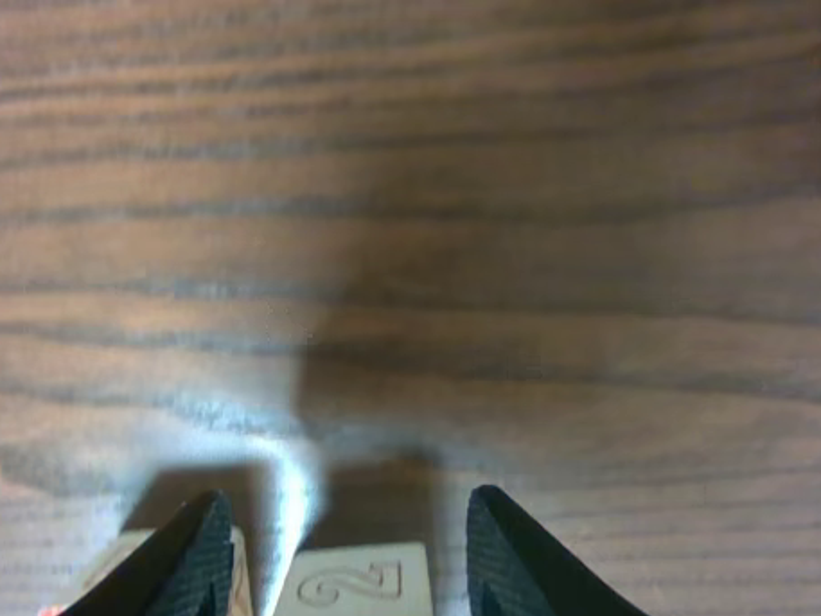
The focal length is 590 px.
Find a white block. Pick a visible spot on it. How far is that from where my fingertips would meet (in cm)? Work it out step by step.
Where the fingertips would meet: at (340, 534), depth ≈ 9.5 cm
White block: at (356, 589), depth ≈ 10.8 cm
Forward = object depth - fingertip depth = 10.8 - 9.5 = 1.3 cm
Right of the fingertips ≈ 0.3 cm
Down from the fingertips ≈ 1.5 cm
Total distance = √(forward² + right² + down²) = √(1.3² + 0.3² + 1.5²) = 2.0 cm
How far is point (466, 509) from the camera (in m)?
0.125
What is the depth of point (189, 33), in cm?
12.0
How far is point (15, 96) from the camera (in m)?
0.125
